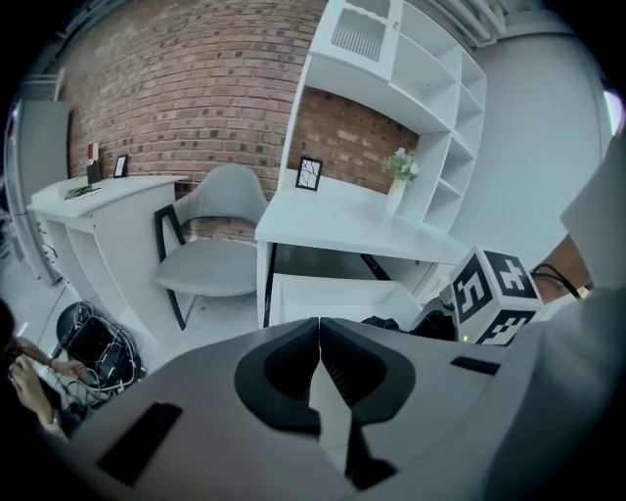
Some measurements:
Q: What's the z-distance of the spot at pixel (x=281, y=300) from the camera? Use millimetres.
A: approx. 283mm
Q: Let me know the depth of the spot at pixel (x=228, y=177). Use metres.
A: approx. 0.631m
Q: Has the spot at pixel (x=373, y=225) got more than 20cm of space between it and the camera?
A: yes
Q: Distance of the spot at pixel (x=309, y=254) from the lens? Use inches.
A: approx. 20.4in
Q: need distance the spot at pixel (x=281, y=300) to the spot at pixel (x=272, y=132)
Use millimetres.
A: approx. 766mm
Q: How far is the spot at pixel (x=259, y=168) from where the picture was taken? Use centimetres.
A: approx. 68.7cm
